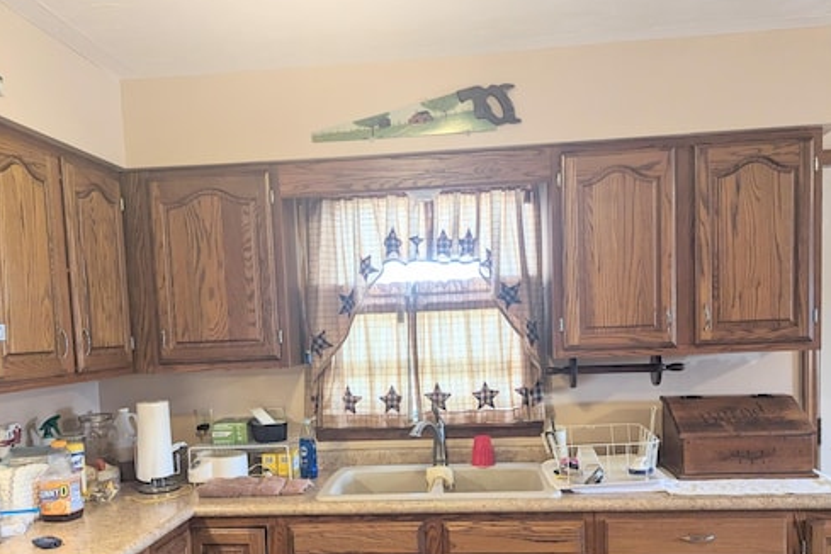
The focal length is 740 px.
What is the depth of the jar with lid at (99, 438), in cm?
291.6
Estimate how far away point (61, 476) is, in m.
2.297
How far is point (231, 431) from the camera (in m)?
2.939
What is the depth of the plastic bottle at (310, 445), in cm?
289.6
